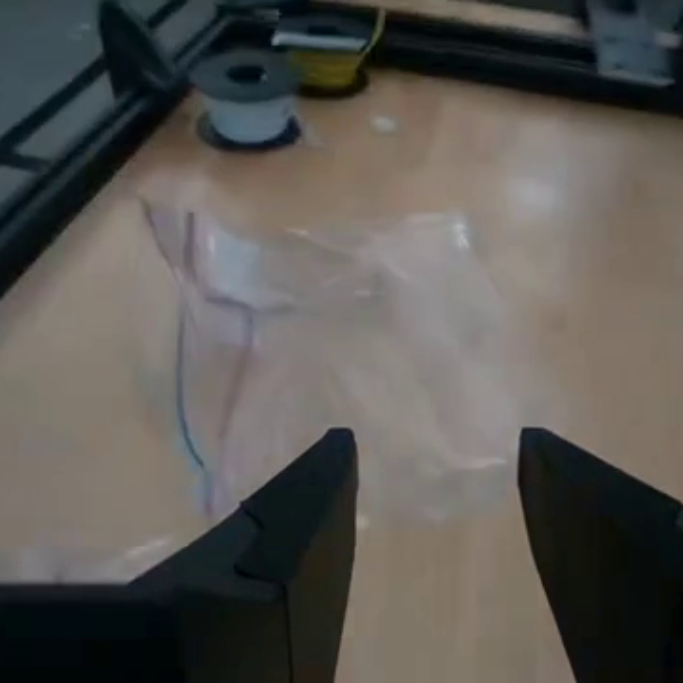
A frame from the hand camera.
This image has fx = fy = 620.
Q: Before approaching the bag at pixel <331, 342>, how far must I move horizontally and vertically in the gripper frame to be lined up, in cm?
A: Move the gripper 3.7 centimetres to the left and 3.6 centimetres down.
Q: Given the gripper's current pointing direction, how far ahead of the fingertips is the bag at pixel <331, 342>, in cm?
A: Something like 16.1 centimetres.
